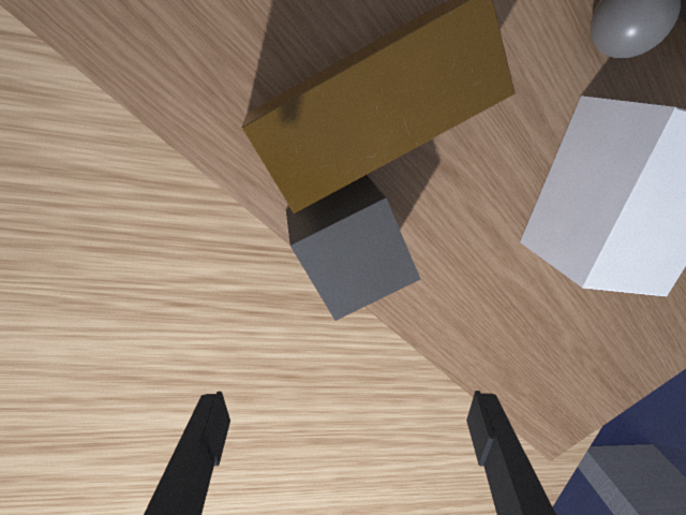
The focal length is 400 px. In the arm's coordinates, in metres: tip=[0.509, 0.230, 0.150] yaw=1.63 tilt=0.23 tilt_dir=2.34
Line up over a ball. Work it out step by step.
Ball: at (631, 25)
Spot straight below the gripper: (319, 281)
Error right in the image: about 0.154 m
Error up in the image: about 0.111 m
Image right, in the arm's axes = (cos(yaw), sin(yaw)) = (cos(1.63), sin(1.63)) = (-0.059, 0.998)
Image up, in the arm's axes = (-sin(yaw), cos(yaw)) = (-0.998, -0.059)
Move = error right * image right + error up * image up = 0.154 * (-0.059, 0.998) + 0.111 * (-0.998, -0.059) = (-0.120, 0.147) m
Target = tip + move = (0.509, 0.230) + (-0.120, 0.147) = (0.389, 0.377) m
Length of the move = sqrt((-0.120)^2 + 0.147^2) = 0.190 m
Lined up to begin with (within 0.02 m)? 0.190 >= 0.02, so no
